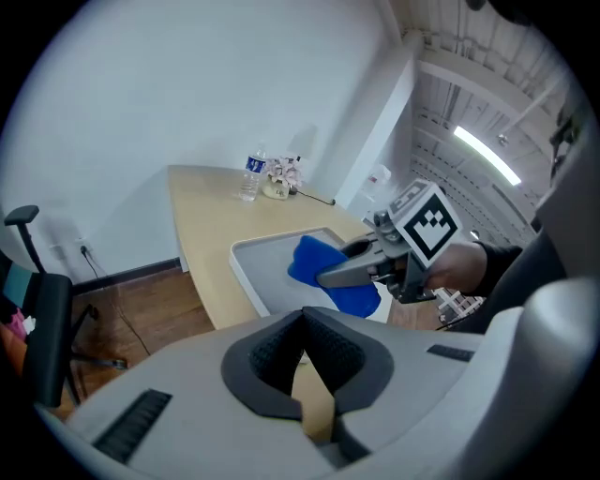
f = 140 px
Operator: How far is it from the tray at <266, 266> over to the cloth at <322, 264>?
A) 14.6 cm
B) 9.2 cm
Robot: A
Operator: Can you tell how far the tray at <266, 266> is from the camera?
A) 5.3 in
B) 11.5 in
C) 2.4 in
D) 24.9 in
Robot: B
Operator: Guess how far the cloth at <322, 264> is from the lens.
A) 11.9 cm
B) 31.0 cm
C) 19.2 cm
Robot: C
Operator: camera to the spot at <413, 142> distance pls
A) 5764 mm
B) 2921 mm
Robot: B
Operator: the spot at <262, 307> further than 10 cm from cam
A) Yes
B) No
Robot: A
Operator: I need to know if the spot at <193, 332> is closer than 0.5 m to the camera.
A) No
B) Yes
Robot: A
